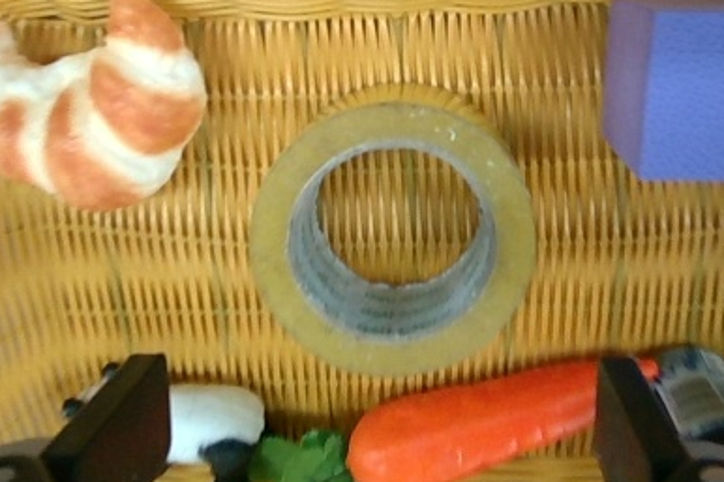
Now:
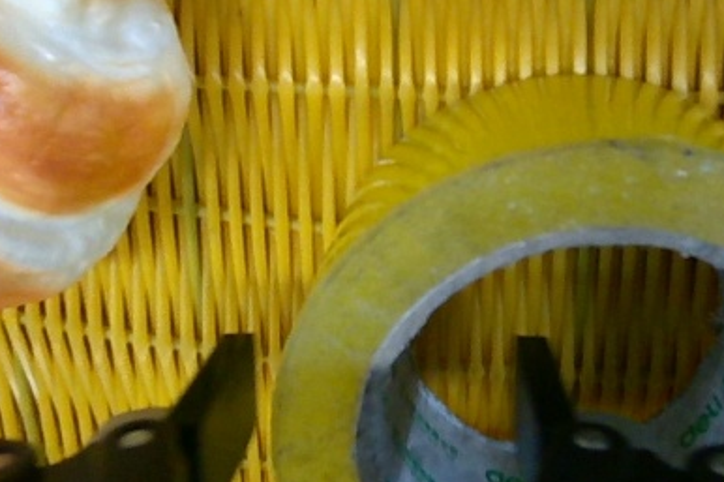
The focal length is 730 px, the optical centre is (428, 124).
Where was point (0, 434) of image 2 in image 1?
[101, 304]
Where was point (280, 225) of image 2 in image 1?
[252, 170]
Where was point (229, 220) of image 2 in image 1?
[226, 169]
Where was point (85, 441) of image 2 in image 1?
[149, 302]
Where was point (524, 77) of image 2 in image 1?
[370, 85]
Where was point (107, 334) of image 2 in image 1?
[162, 236]
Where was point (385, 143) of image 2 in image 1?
[304, 122]
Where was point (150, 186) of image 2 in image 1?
[186, 151]
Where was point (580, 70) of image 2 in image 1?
[397, 80]
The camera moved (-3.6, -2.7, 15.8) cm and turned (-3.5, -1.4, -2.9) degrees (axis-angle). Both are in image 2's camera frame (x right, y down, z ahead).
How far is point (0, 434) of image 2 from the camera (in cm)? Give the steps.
Match in image 1: (101, 304)
Lens distortion: small
With the camera's turn undone = (101, 304) rotated by (3.5, 1.4, 2.9) degrees = (119, 240)
Parallax in y = 240 - 434 = -194 px
Pixels from centre = 240 - 124 = 116 px
Depth = (focal length · move down - pixels from centre · move ahead) / parallax = (730 · (-2.7) - 116 · 15.8) / (-194) = (-1971 - 1832.8) / (-194) = -3803.8 / (-194) = 19.6 cm
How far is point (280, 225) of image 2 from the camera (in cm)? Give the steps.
Match in image 1: (252, 170)
Lens distortion: small
With the camera's turn undone = (252, 170) rotated by (3.5, 1.4, 2.9) degrees = (270, 117)
Parallax in y = 117 - 225 = -108 px
Pixels from centre = 117 - 124 = -7 px
Depth = (focal length · move down - pixels from centre · move ahead) / parallax = (730 · (-2.7) - (-7) · 15.8) / (-108) = (-1971 - (-110.6)) / (-108) = -1860.4 / (-108) = 17.2 cm
